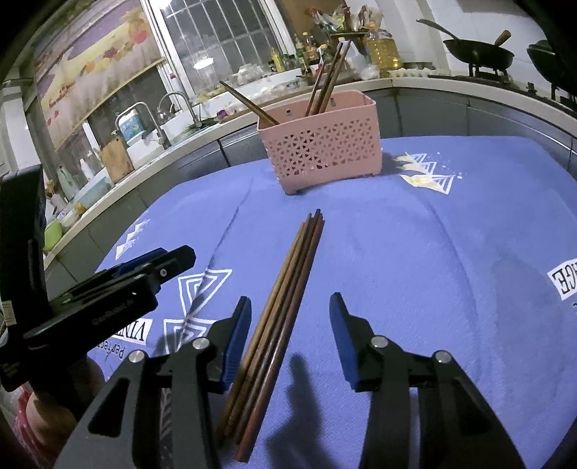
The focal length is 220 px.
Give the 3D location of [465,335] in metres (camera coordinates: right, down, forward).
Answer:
(0.125, 0.063, 0.112)

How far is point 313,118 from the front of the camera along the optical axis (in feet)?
0.797

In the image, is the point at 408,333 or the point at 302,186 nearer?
the point at 408,333

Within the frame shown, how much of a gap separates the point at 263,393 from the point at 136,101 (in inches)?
62.73

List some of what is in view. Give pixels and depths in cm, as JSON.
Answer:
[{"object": "pink perforated basket", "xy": [325, 152], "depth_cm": 27.5}]

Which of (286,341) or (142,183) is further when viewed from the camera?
(142,183)

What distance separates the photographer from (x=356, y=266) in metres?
0.192

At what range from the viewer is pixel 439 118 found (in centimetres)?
55.5

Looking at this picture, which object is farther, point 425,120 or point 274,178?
point 425,120

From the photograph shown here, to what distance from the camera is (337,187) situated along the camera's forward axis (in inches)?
11.45

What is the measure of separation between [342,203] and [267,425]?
9.63 inches

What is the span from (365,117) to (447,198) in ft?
0.477

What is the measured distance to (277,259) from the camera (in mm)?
230

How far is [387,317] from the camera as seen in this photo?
0.489 feet

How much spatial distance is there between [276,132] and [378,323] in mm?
244

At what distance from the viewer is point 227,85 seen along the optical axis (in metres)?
0.291

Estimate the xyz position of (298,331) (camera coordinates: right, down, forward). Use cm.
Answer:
(0.7, 6.6, 16.5)

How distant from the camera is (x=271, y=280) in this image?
0.697ft
